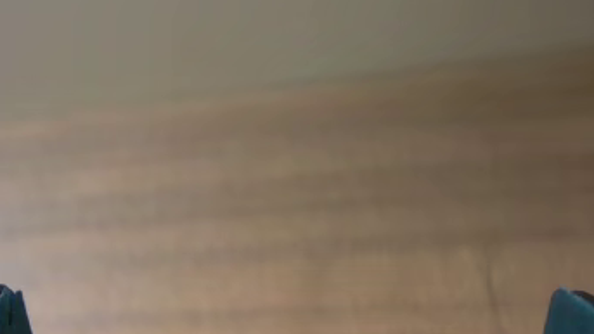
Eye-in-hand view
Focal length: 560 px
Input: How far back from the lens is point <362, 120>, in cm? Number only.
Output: 54.2
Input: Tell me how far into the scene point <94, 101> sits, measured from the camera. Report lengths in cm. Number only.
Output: 65.3
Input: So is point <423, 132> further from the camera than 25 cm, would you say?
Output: yes
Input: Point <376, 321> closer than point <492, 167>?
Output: yes
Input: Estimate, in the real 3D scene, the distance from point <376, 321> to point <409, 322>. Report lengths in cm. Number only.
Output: 1.9
